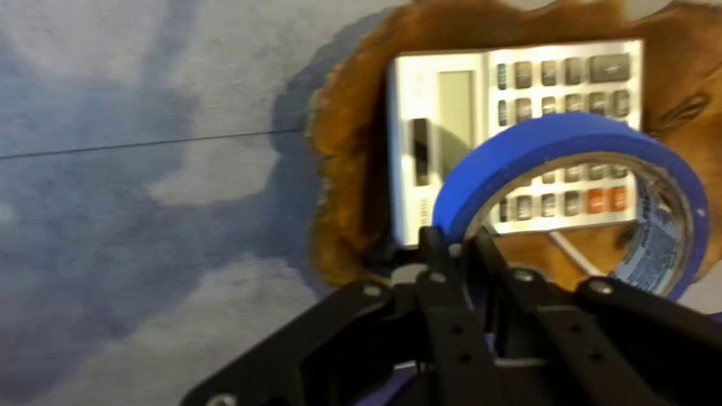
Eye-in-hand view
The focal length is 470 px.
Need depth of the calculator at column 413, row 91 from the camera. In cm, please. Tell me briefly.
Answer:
Maybe 23.7 cm.
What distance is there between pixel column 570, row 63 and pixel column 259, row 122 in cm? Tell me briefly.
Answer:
~17.8 cm
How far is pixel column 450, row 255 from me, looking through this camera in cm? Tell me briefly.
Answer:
Somewhere near 14.4 cm.
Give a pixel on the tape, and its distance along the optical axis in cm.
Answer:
column 549, row 132, 15.0 cm
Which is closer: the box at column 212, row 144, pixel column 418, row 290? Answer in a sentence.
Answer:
I can't spot any box.
